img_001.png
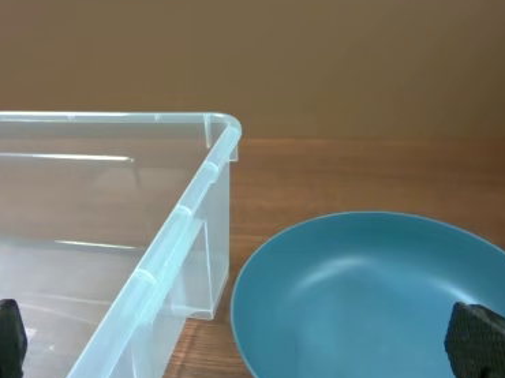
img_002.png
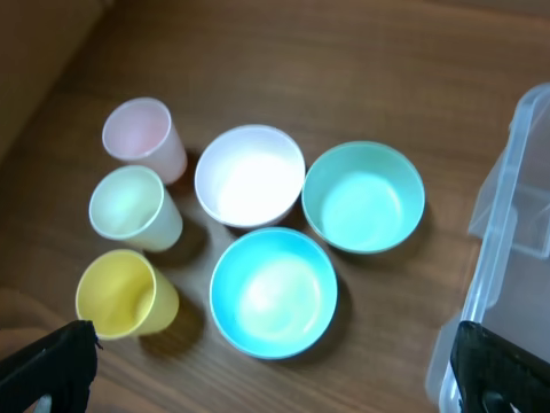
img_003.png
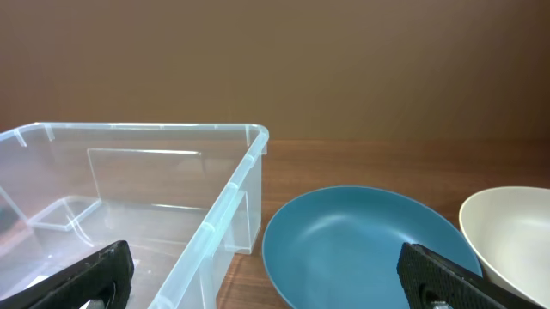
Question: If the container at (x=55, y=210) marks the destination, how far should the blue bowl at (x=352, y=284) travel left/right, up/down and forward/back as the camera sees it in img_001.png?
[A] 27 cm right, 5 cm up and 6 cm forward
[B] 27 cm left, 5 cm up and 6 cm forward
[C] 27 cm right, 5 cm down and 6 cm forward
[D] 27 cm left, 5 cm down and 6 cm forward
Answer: B

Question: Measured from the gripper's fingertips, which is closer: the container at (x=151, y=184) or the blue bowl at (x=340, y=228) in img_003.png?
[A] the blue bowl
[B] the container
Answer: A

